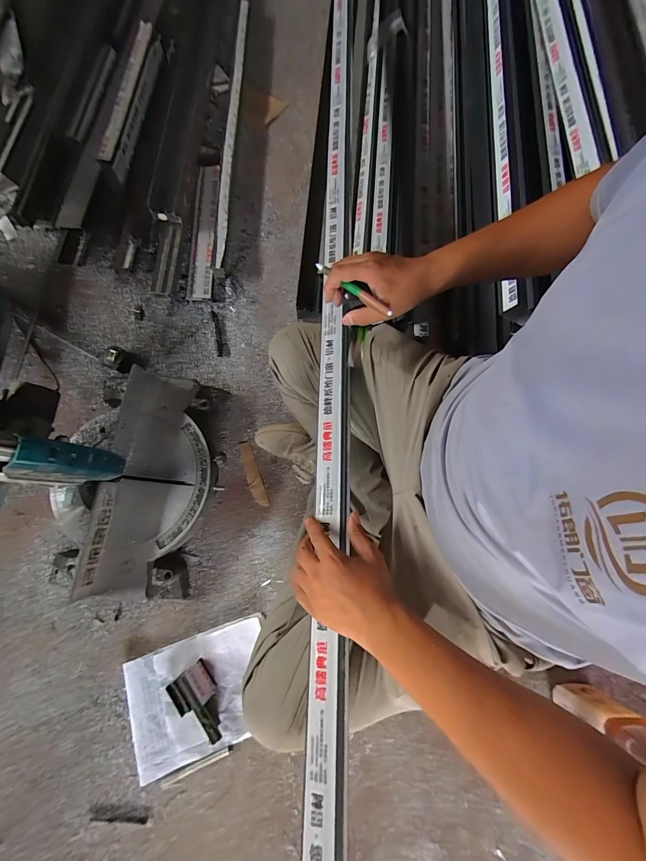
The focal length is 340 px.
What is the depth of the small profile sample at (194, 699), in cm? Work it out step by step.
Edge pixels: (181, 672), (221, 739)
Physical span ≈ 14.9 cm
Apparent span = √((221 − 181)² + (739 − 672)²) = 78 px
Depth = focal length × physical span / apparent span = 340 × 14.9 / 78 = 64.9 cm
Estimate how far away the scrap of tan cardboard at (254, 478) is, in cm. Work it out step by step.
Edge pixels: (243, 442), (263, 507)
Physical span ≈ 16.0 cm
Apparent span = √((263 − 243)² + (507 − 442)²) = 68 px
Depth = focal length × physical span / apparent span = 340 × 16.0 / 68 = 80.0 cm
